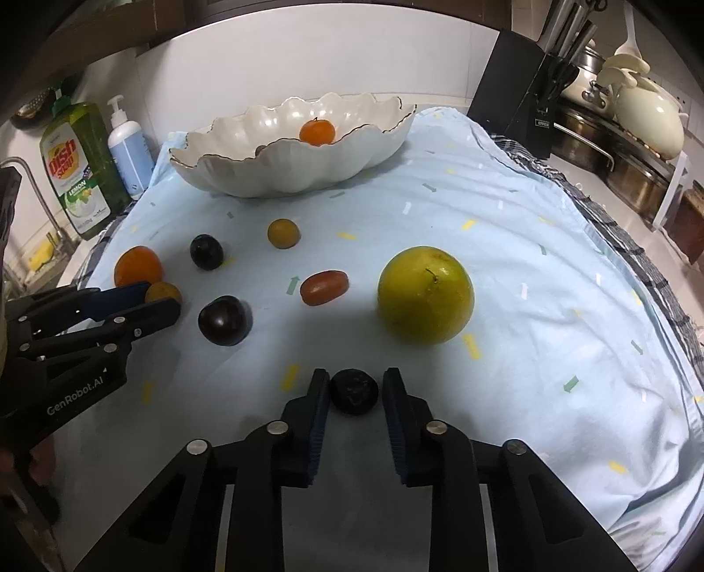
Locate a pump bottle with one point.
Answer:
(130, 149)

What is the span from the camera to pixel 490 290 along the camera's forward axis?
0.159m

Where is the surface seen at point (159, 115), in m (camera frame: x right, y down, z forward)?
(-0.318, -0.304, 0.272)

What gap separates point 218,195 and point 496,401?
314mm

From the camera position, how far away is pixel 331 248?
0.189 metres

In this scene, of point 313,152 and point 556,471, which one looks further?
point 313,152

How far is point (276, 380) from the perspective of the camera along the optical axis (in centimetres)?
12.9

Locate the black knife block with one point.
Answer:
(523, 92)

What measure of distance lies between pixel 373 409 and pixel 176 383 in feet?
0.368

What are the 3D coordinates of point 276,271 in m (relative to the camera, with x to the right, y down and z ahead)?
(-0.054, -0.021, 0.178)

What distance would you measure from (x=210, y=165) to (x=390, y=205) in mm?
155

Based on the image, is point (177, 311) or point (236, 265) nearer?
point (177, 311)

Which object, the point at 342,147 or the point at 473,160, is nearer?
the point at 342,147

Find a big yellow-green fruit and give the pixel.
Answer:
(424, 299)

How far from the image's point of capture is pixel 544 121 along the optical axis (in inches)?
11.44

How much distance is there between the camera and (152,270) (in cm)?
16.6

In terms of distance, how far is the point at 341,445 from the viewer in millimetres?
109

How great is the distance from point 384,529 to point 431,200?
0.241 m

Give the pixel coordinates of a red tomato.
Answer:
(324, 286)

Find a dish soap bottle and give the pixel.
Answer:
(76, 167)

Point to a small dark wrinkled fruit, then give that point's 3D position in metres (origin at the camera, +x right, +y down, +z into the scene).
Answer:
(354,394), at (-0.001, 0.040, 0.113)

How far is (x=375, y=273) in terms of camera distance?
17.2 centimetres

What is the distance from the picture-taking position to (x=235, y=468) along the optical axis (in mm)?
61
